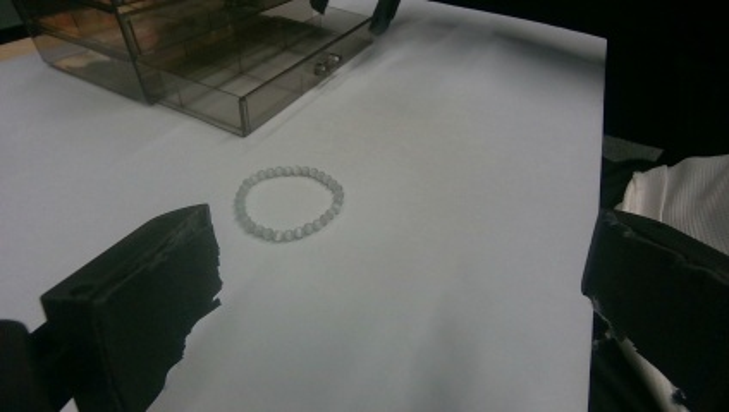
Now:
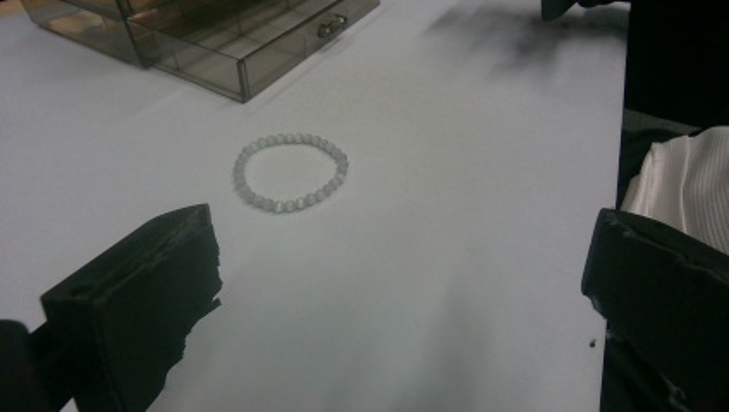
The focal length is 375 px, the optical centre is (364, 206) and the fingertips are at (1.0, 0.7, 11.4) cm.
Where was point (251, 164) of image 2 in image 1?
[251, 195]
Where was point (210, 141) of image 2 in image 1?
[212, 174]
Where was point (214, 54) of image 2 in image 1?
[216, 91]
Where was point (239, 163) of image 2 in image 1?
[240, 195]
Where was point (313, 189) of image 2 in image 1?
[311, 219]
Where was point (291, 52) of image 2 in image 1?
[289, 89]
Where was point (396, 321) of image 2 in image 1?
[390, 339]
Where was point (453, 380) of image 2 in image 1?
[444, 387]
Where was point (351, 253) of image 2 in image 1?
[347, 278]
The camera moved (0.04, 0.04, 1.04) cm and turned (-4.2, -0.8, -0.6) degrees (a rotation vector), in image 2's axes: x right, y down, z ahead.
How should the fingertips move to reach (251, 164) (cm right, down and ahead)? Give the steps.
In image 1: (251, 195)
Lens distortion: small
With the camera's turn undone = (251, 195) rotated by (4.2, 0.8, 0.6) degrees = (256, 166)
Shift in x = 256 - 251 = 5 px, too small to triangulate
Depth ≈ 21.9 cm
Right of the camera = (x - centre x) × depth / focal length = (251 - 364) × 21.9 / 375 = -6.6 cm
Down from the camera = (y - centre y) × depth / focal length = (164 - 206) × 21.9 / 375 = -2.5 cm
Offset = (right, down, depth) - fingertips = (-6.6, -2.5, 21.9) - (1.0, 0.7, 11.4) = (-7.6, -3.2, 10.5) cm
Would the fingertips close on that exact spot? no
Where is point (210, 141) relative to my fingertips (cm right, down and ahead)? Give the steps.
In image 1: (212, 174)
Lens distortion: small
With the camera's turn undone = (212, 174) rotated by (4.2, 0.8, 0.6) degrees = (217, 145)
Shift in x = 217 - 210 = 7 px, too small to triangulate
Depth ≈ 23.0 cm
Right of the camera = (x - centre x) × depth / focal length = (210 - 364) × 23.0 / 375 = -9.4 cm
Down from the camera = (y - centre y) × depth / focal length = (141 - 206) × 23.0 / 375 = -4.0 cm
Offset = (right, down, depth) - fingertips = (-9.4, -4.0, 23.0) - (1.0, 0.7, 11.4) = (-10.4, -4.7, 11.6) cm
Would the fingertips close on that exact spot? no
